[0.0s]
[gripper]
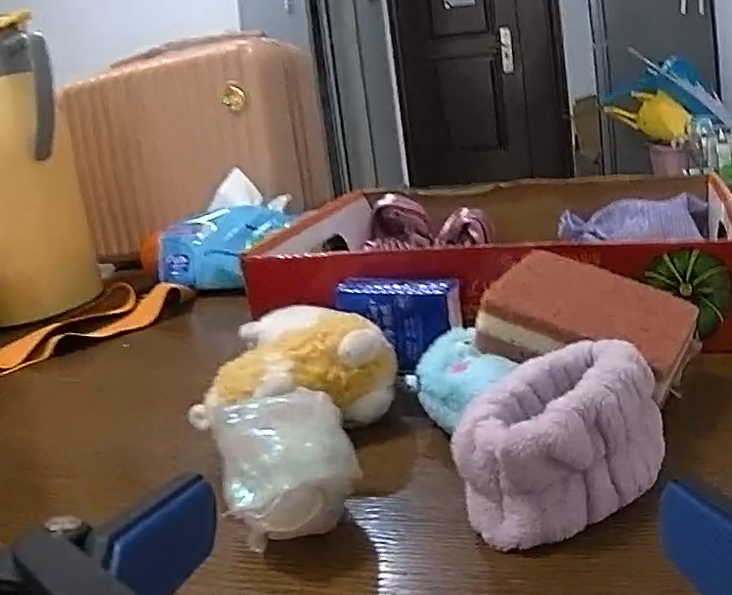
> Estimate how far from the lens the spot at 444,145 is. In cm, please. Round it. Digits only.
500
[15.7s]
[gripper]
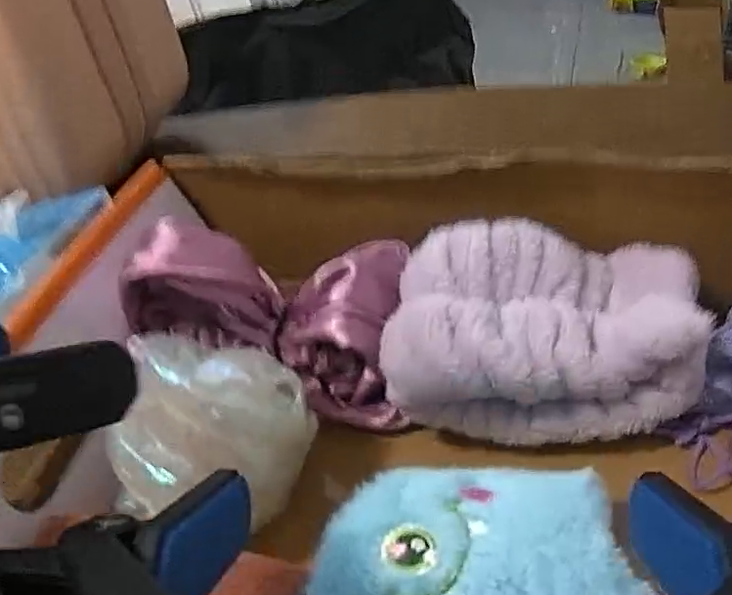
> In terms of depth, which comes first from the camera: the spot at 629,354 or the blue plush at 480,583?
blue plush at 480,583
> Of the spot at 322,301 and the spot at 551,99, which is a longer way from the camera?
spot at 551,99
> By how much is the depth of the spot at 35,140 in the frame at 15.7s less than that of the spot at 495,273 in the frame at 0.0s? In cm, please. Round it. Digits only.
6
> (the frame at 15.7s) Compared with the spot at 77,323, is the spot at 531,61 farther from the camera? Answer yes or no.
Yes
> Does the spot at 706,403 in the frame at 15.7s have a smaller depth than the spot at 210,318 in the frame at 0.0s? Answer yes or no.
Yes
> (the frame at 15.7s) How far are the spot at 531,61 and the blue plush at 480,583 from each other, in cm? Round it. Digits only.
225
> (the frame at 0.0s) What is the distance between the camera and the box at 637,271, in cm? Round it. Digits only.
40
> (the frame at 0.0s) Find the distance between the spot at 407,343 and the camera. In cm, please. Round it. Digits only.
43
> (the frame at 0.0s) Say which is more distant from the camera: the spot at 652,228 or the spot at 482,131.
spot at 482,131
